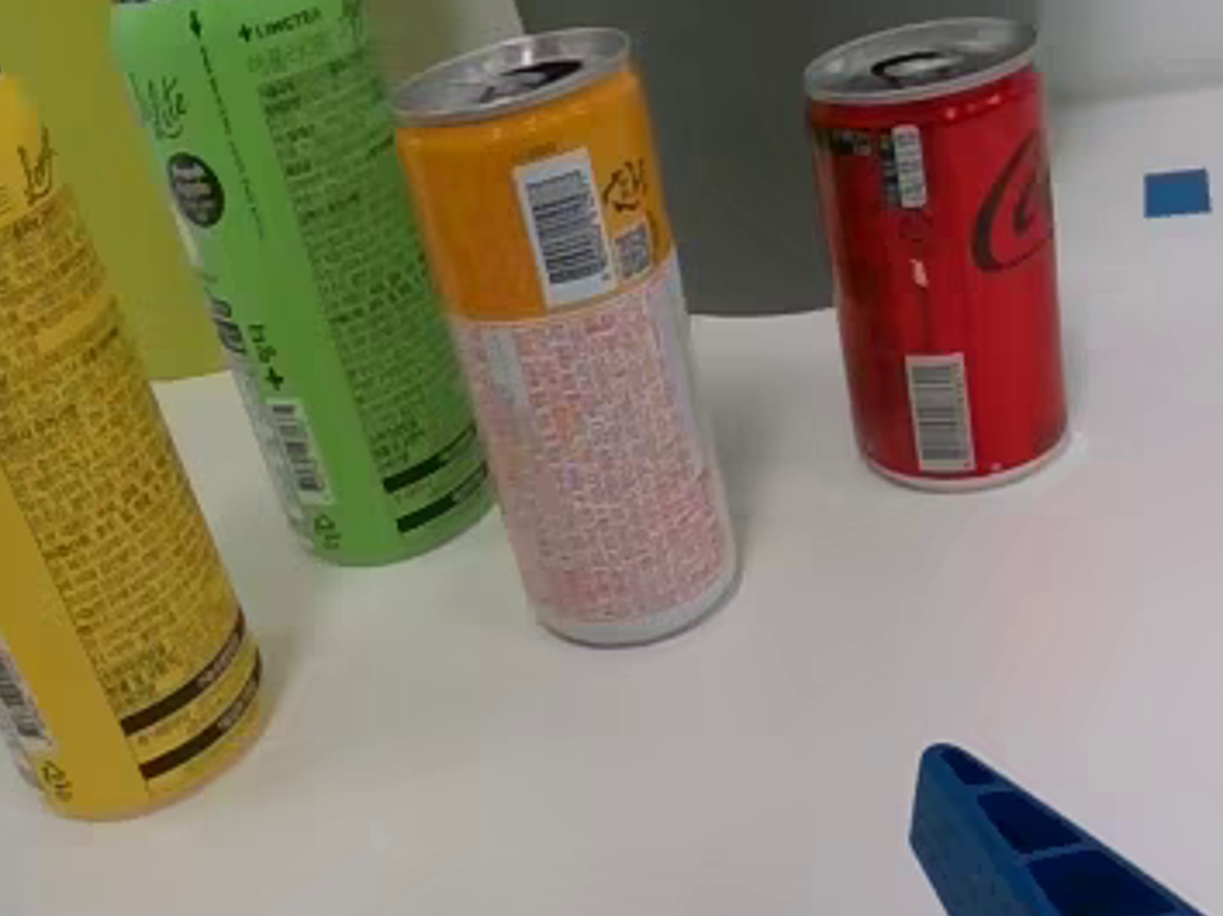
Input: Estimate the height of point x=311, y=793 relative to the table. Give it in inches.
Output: About 0.0 inches
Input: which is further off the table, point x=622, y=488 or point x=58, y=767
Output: Point x=622, y=488
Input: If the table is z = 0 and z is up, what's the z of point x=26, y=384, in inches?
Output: About 4.3 inches
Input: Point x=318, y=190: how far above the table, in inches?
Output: About 4.3 inches
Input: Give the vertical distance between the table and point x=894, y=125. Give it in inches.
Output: About 3.8 inches
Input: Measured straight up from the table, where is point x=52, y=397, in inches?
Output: About 4.1 inches
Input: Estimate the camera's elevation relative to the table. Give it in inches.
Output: About 7.9 inches
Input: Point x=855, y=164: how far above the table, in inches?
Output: About 3.4 inches
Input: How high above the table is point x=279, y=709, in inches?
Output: About 0.0 inches
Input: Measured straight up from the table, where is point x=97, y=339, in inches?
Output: About 4.3 inches
